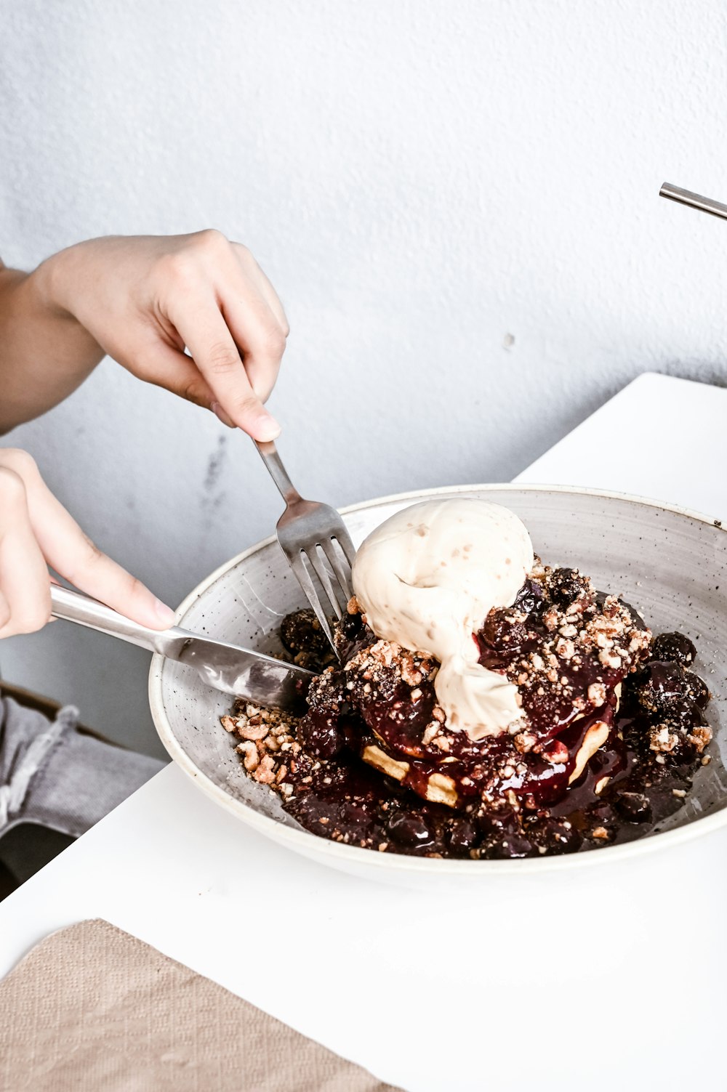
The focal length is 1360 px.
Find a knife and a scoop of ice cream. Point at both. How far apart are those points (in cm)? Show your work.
Knife: at (195, 652), depth ≈ 54.8 cm
Scoop of ice cream: at (447, 597), depth ≈ 53.0 cm
Gap across the image ≈ 10.3 cm
Depth gap = 54.8 - 53.0 = 1.8 cm
Total distance = sqrt(gap across the image^2 + depth gap^2) = sqrt(10.3^2 + 1.8^2) = 10.5 cm
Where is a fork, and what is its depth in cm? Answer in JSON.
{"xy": [312, 543], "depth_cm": 60.8}
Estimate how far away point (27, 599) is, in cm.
50.7
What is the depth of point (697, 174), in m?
0.77
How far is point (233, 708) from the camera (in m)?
0.57
